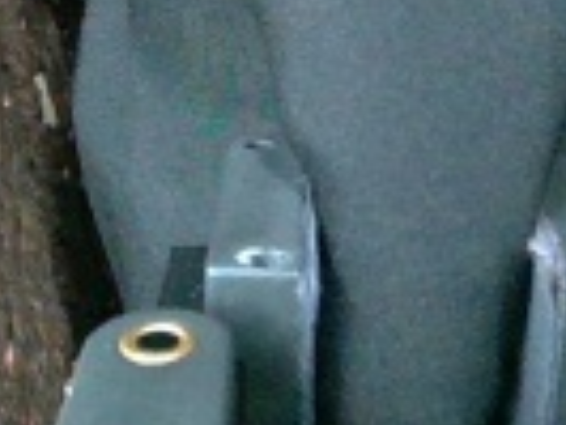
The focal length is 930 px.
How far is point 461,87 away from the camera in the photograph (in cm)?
7.8

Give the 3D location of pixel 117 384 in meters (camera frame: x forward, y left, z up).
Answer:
(0.067, 0.012, -0.012)

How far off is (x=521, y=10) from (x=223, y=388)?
0.040 m

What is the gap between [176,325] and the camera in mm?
74

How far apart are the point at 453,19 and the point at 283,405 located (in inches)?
1.40

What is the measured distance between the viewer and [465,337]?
0.081 metres

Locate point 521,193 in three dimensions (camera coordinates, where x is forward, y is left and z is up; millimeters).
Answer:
(80, -21, 2)

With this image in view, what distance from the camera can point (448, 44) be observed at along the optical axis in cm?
7.8

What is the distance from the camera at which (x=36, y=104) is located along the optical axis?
224 mm

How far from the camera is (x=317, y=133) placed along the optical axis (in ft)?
0.269

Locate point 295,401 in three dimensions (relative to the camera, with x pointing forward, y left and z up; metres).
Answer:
(0.078, -0.001, -0.015)

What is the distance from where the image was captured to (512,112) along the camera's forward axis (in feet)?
0.258

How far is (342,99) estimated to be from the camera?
8.0cm

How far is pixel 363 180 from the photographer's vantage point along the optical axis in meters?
0.080
